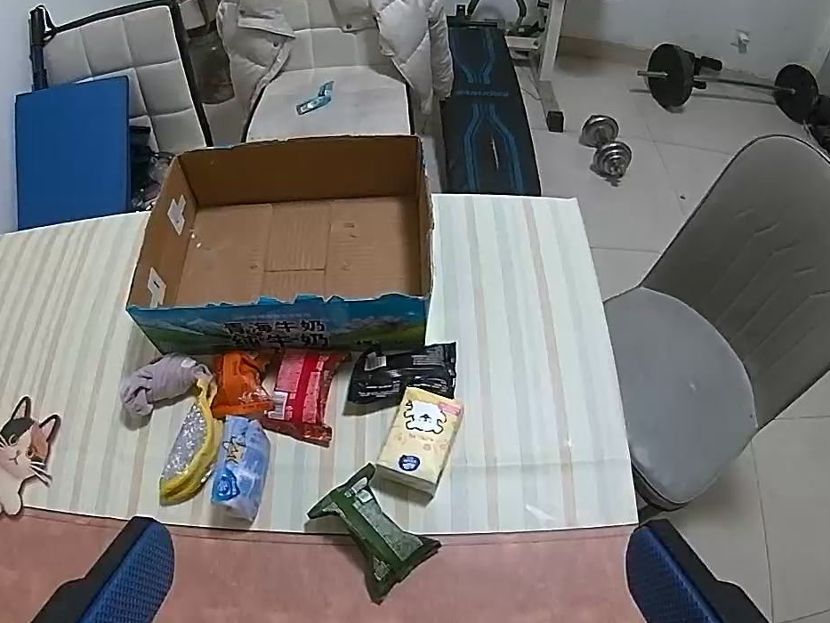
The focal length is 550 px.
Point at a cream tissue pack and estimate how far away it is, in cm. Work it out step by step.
Position in the image: (421, 441)
Edge pixels: (403, 485), (433, 393)
Apparent span = √((433 − 403)² + (485 − 393)²) = 97 px
Physical span ≈ 10.0 cm
Depth = focal length × physical span / apparent span = 550 × 10.0 / 97 = 56.7 cm
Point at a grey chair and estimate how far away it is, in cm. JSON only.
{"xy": [740, 331], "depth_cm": 93.7}
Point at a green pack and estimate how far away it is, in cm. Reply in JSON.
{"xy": [375, 530], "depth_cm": 50.4}
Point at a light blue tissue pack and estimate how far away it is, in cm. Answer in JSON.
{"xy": [238, 461], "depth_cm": 53.0}
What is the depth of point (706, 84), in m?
2.108
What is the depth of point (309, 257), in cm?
70.4
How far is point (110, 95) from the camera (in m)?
1.038
